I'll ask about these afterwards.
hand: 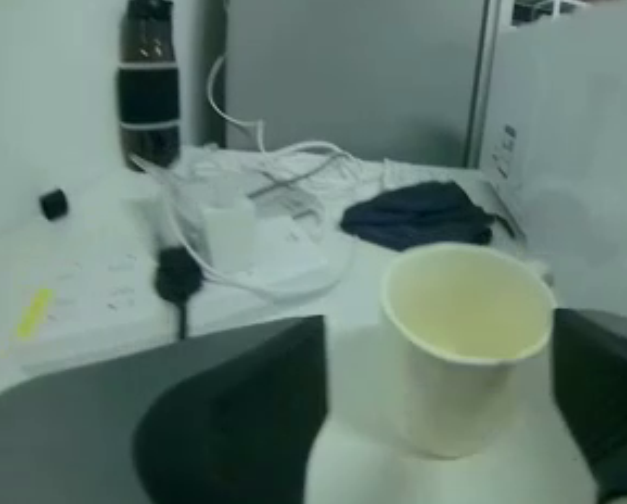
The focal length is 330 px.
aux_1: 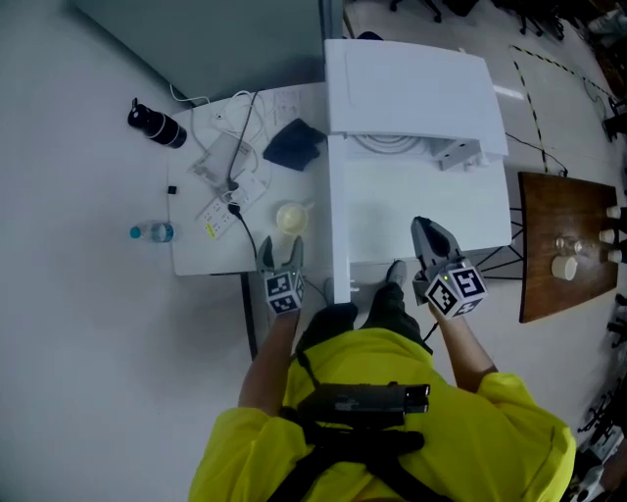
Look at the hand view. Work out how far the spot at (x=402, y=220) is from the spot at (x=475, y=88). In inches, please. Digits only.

15.4

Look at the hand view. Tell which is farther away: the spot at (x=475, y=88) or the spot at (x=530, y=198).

spot at (x=475, y=88)

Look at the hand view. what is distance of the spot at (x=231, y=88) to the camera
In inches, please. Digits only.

22.8

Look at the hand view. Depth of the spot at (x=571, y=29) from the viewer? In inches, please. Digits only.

8.0

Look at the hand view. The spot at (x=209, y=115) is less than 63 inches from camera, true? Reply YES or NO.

YES

